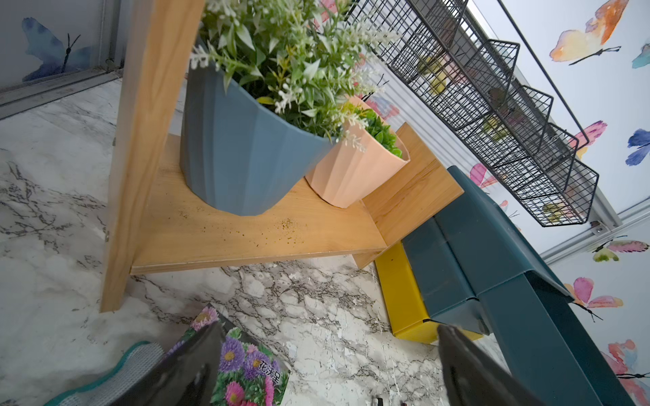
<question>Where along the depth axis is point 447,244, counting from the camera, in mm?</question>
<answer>360 millimetres</answer>
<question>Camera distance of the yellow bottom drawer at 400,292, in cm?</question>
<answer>39 centimetres</answer>
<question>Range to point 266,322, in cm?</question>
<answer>27 centimetres</answer>
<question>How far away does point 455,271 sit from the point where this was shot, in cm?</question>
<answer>33 centimetres</answer>
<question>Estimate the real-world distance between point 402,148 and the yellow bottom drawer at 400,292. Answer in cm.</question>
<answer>23 centimetres</answer>
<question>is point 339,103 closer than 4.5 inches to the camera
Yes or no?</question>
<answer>No</answer>
